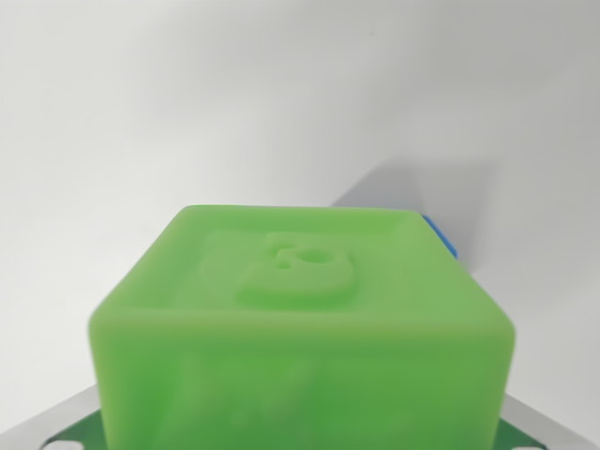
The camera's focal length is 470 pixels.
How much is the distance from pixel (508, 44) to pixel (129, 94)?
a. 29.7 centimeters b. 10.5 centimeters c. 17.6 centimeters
c. 17.6 centimeters
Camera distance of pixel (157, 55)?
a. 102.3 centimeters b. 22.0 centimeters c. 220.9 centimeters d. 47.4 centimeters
b. 22.0 centimeters
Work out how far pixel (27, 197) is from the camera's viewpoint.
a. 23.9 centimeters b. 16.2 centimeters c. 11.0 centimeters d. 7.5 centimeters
a. 23.9 centimeters
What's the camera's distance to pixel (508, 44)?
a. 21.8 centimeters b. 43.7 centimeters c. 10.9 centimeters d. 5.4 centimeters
a. 21.8 centimeters
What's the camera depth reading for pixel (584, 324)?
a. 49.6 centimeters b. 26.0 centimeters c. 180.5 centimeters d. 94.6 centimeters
b. 26.0 centimeters
